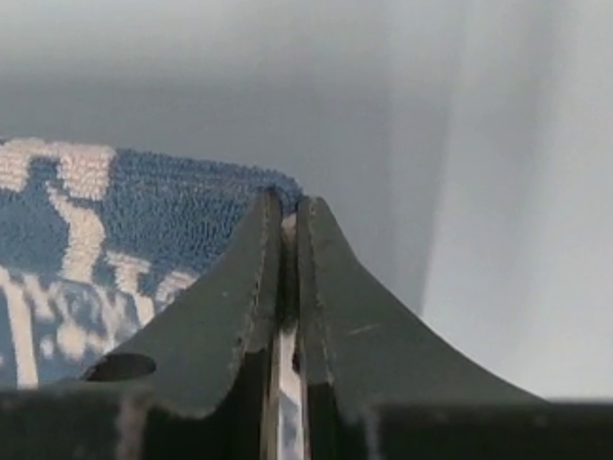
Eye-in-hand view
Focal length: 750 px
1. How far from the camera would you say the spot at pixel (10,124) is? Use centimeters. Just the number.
29.3
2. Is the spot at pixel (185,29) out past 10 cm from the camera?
Yes
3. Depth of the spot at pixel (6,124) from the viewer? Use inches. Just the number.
11.6
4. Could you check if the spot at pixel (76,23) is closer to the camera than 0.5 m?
Yes
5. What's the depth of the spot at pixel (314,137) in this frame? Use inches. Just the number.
9.7
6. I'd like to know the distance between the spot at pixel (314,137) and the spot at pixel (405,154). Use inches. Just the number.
1.2
